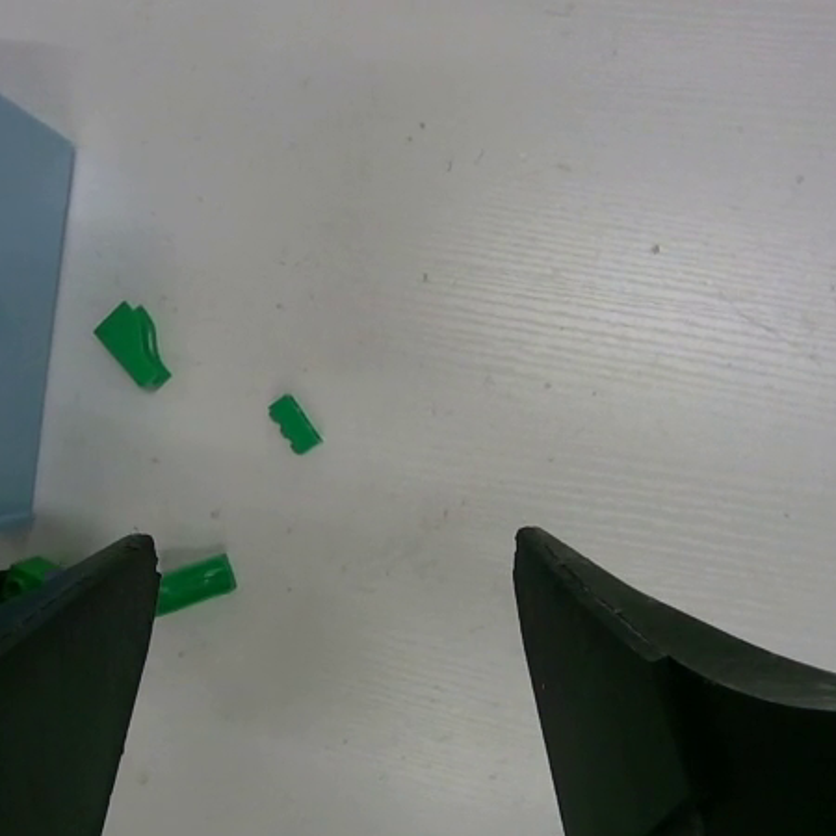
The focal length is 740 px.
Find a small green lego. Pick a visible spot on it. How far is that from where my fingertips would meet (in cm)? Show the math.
Where the fingertips would meet: pixel (334, 546), depth ≈ 14.9 cm
Small green lego: pixel (127, 333), depth ≈ 29.6 cm
Forward = object depth - fingertip depth = 29.6 - 14.9 = 14.7 cm
Right of the fingertips ≈ -8.9 cm
Down from the fingertips ≈ -6.7 cm
Total distance = √(forward² + right² + down²) = √(14.7² + (-8.9)² + (-6.7)²) = 18.4 cm
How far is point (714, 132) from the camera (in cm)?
27.0
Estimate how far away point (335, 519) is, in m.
0.301
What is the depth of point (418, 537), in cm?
29.6
